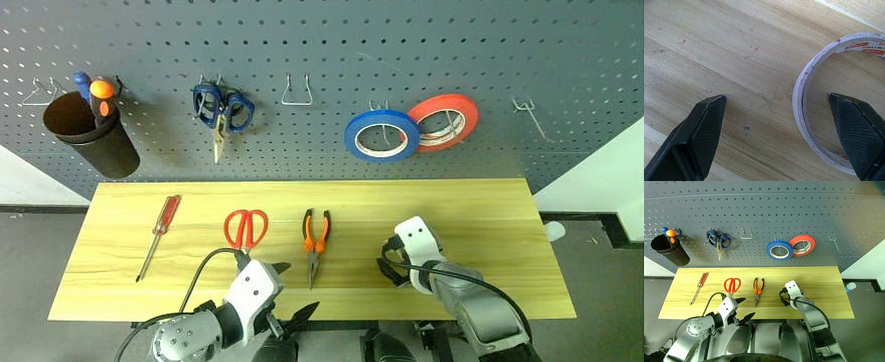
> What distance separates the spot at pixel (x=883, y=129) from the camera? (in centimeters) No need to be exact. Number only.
6
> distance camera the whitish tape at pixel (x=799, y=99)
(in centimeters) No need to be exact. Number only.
9
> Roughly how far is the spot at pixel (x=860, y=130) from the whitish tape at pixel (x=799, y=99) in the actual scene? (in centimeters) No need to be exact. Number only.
4
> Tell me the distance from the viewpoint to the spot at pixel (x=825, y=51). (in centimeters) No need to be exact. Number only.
9
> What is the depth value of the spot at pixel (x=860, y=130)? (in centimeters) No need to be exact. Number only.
7
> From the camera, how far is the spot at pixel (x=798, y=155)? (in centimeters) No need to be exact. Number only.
11
